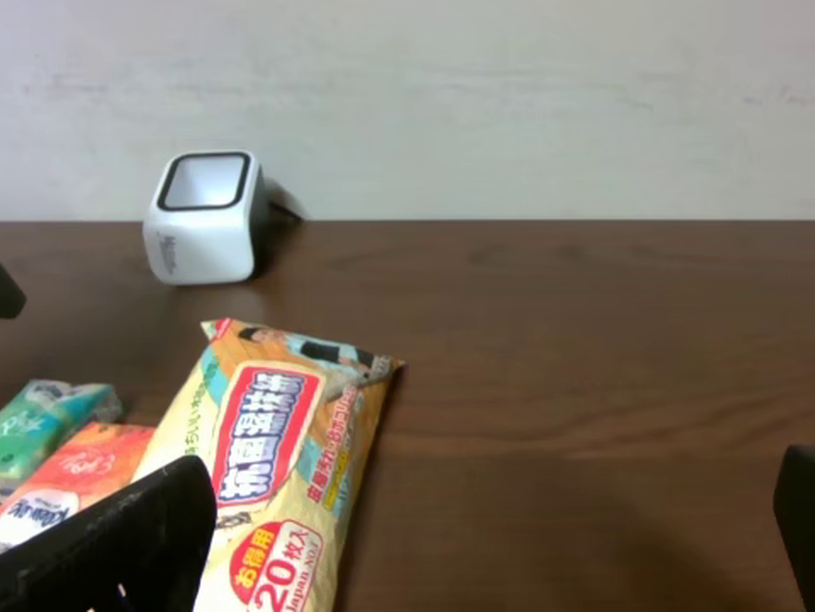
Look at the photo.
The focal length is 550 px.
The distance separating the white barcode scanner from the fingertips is 44.5 centimeters.
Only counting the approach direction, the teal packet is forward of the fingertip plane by 17.7 centimeters.
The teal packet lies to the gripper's left.
